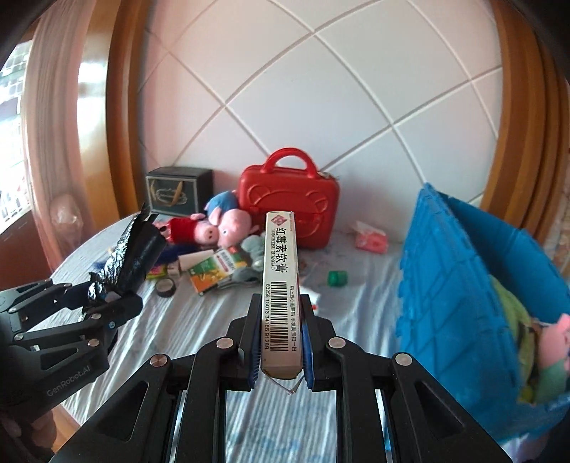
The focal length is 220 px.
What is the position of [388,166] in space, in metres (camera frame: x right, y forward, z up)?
(0.371, 0.660, 0.266)

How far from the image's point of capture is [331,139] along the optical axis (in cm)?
66.3

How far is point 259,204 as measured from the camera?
609 millimetres

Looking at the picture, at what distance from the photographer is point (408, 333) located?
0.928ft

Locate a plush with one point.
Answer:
(545,342)

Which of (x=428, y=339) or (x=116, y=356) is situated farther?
(x=116, y=356)

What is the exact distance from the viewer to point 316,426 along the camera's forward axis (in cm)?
26.5

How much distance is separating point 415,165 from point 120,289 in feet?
2.73

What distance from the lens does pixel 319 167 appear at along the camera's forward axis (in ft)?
2.37

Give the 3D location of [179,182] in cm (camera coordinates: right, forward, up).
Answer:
(-37.2, 72.0, 22.0)

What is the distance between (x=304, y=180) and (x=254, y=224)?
0.19 meters

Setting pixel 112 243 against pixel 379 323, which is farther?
pixel 112 243

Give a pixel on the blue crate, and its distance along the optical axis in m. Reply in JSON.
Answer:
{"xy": [460, 271], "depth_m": 0.189}

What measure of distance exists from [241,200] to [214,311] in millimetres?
319

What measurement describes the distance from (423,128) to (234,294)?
78.8 centimetres

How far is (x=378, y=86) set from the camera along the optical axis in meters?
0.53

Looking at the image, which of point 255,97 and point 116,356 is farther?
point 255,97

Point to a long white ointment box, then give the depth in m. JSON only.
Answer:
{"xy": [280, 285], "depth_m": 0.106}

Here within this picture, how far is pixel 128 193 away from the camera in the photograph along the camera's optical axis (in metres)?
0.82

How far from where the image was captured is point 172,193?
74.7 cm
